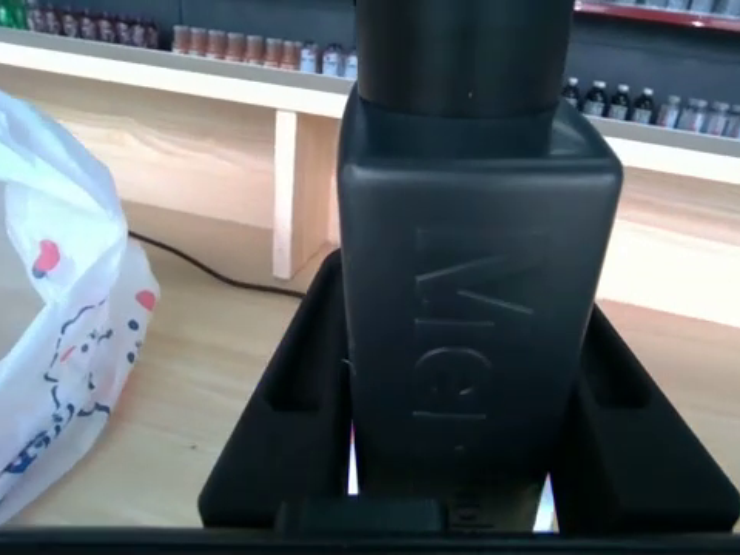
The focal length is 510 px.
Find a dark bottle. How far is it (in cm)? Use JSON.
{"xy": [478, 168], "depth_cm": 6.0}
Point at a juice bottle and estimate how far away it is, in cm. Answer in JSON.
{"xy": [643, 110], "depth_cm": 157.8}
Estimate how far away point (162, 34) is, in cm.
191.6
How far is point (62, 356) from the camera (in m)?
0.253
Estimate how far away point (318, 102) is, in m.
0.399
